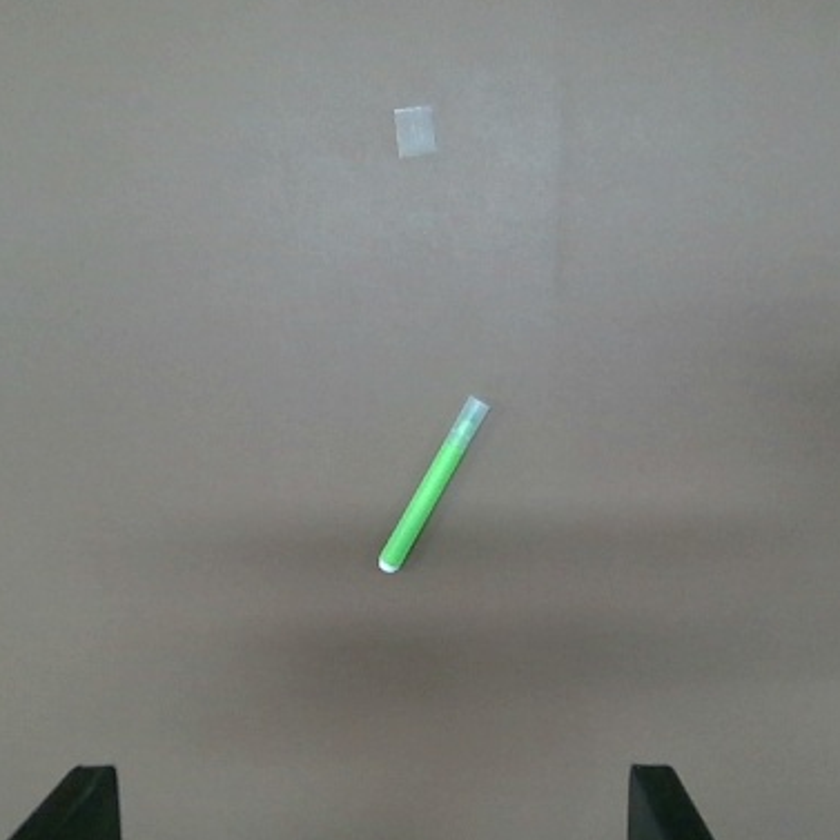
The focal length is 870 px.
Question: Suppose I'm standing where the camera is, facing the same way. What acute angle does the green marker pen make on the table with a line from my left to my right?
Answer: 60 degrees.

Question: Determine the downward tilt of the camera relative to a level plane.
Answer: 82 degrees.

